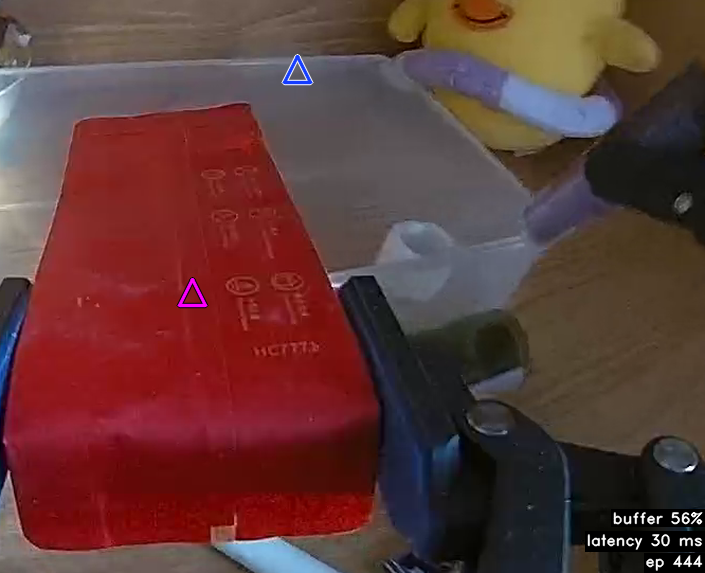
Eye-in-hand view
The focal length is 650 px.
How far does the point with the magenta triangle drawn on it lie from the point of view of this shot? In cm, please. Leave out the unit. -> 10.9
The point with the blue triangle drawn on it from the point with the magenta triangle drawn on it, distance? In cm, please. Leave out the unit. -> 25.8
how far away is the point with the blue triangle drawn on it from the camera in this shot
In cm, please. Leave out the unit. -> 33.8
